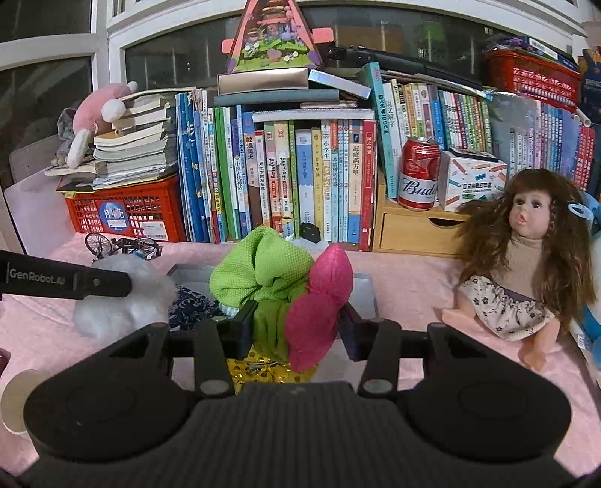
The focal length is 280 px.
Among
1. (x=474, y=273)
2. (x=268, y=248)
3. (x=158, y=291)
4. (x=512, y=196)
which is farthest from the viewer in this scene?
(x=474, y=273)

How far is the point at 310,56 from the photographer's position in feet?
1.415

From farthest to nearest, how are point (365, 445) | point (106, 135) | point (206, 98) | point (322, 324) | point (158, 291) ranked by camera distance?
point (106, 135) > point (206, 98) > point (158, 291) > point (322, 324) > point (365, 445)

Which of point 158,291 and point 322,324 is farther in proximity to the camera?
point 158,291

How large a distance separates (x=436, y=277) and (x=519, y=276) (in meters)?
0.146

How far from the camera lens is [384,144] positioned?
0.443 meters

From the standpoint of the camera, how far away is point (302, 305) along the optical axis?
0.121 metres

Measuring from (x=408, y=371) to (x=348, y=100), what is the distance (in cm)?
40.1

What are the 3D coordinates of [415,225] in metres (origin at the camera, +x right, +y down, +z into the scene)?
(0.203, -0.025, 0.456)

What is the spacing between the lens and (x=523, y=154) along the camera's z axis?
358 mm

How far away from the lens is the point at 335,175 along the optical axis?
1.575ft

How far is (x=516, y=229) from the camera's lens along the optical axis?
0.961ft

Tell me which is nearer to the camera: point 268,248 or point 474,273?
point 268,248

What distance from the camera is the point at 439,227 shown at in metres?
0.449

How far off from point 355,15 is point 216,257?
2.044 ft

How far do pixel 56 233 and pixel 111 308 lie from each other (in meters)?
0.608

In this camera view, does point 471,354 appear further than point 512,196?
No

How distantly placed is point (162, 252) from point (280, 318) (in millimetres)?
460

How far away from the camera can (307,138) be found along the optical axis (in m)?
0.468

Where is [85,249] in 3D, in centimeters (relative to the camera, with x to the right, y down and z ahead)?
(-50.4, 2.2, 52.4)

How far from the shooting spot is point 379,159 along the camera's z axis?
0.467 m

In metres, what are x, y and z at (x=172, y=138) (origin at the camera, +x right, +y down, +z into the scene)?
(-0.225, -0.181, 0.444)

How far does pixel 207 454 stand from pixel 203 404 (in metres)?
0.014
